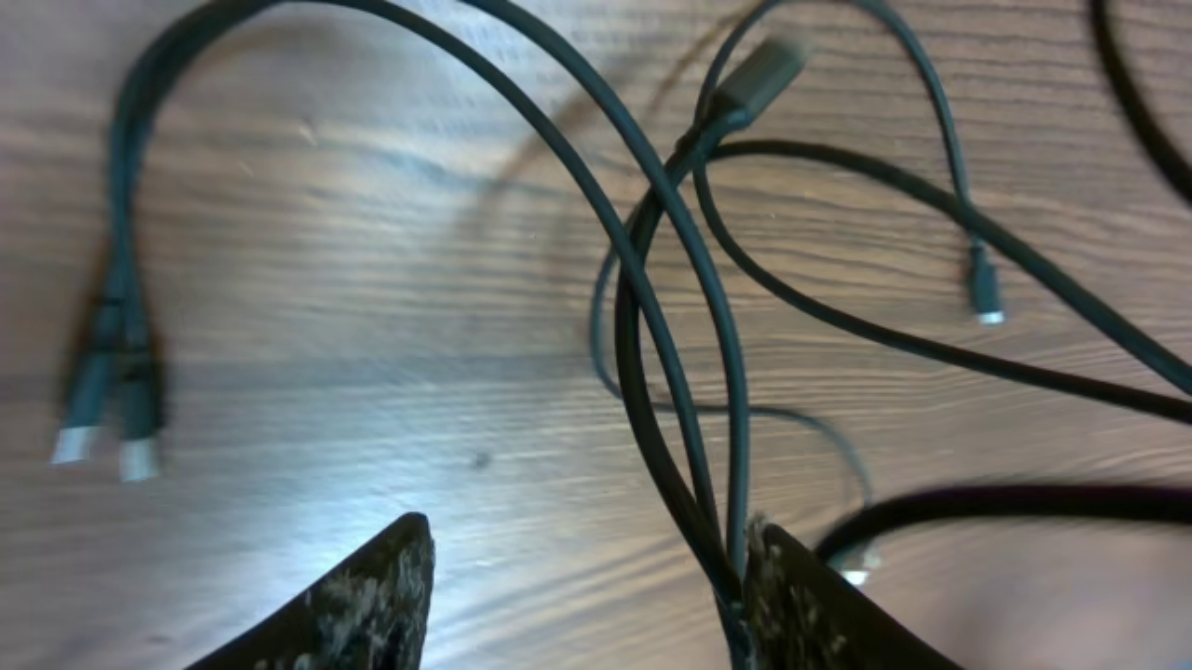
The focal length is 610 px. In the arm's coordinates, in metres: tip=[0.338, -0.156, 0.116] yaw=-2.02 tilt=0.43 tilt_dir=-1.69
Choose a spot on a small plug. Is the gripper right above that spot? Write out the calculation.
Small plug: pixel (982, 272)
Where the gripper would land: (446, 325)
Error right in the picture ≈ 0.261 m
Error up in the picture ≈ -0.001 m
Picture right, in the arm's axes = (cos(yaw), sin(yaw)) = (cos(-2.02), sin(-2.02)) = (-0.434, -0.901)
Picture up, in the arm's axes = (-sin(yaw), cos(yaw)) = (0.901, -0.434)
Move = error right × picture right + error up × picture up = 0.261 × (-0.434, -0.901) + (-0.001) × (0.901, -0.434) = (-0.114, -0.235) m
Goal = tip + move = (0.338, -0.156) + (-0.114, -0.235) = (0.224, -0.391) m
Distance to move = √((-0.114)² + (-0.235)²) = 0.261 m
Lined up (within 0.02 m)? 0.261 ≥ 0.02, so no
